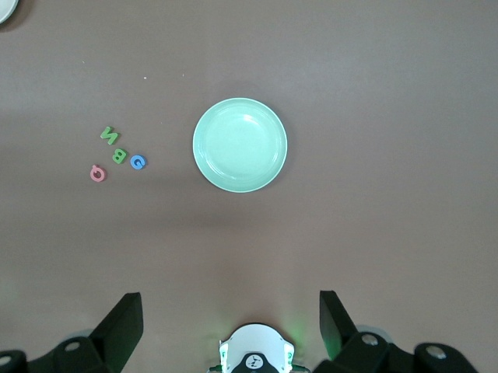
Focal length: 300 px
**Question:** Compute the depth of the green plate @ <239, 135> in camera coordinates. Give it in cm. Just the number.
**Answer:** 64.7

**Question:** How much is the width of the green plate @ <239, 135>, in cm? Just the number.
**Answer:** 19.7

